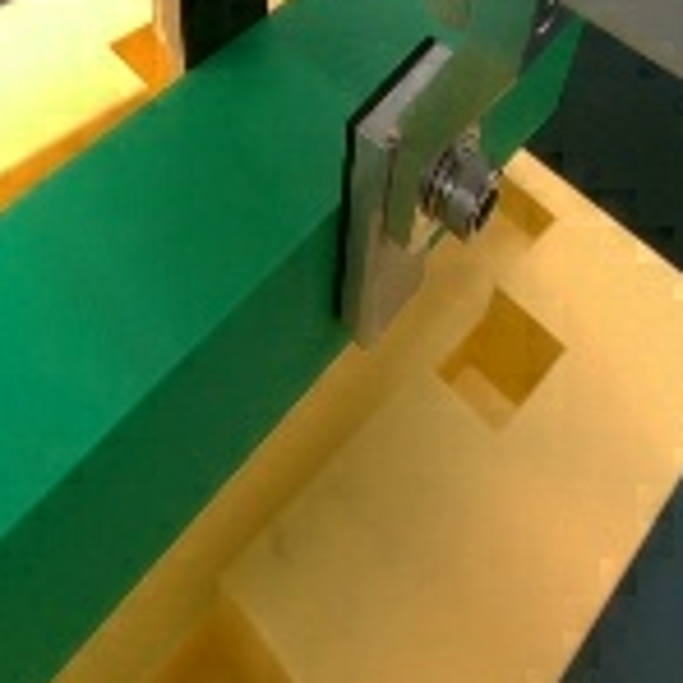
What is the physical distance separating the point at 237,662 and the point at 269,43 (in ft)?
0.322

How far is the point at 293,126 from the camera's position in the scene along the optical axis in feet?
0.414

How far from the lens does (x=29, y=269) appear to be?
102 millimetres

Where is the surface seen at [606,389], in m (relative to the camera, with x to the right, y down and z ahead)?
(0.067, 0.009, 0.192)

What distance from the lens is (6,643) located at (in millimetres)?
90

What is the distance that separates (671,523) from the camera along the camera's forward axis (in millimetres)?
243

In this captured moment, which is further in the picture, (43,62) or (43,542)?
(43,62)

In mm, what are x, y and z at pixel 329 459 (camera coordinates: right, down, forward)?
(-3, 21, 176)

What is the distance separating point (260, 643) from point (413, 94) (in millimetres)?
85

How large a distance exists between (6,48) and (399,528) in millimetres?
172

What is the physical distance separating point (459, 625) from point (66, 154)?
0.497 feet

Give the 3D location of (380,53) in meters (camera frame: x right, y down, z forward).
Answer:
(0.007, -0.041, 0.141)

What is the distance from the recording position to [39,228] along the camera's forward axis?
0.106 metres

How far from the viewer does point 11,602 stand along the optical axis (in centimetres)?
8.8

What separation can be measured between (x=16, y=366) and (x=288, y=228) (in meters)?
0.044

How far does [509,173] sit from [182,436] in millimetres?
158

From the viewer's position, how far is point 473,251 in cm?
22.7

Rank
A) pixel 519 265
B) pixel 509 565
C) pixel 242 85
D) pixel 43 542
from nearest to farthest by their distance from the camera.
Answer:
pixel 43 542 → pixel 242 85 → pixel 509 565 → pixel 519 265

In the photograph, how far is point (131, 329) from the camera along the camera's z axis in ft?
0.325

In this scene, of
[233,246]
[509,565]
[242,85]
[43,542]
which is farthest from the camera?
[509,565]

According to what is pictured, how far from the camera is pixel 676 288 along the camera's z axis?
217 mm

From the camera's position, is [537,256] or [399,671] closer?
[399,671]
